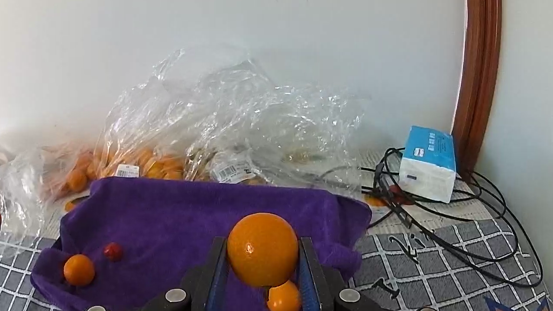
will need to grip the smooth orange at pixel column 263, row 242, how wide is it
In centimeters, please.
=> 3cm wide.
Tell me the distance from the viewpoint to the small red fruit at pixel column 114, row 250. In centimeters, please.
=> Approximately 27cm.
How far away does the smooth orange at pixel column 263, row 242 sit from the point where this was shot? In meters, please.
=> It's about 0.10m away.
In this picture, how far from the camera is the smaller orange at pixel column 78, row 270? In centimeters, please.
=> About 23cm.
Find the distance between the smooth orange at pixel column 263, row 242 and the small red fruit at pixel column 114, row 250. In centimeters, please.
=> Close to 25cm.
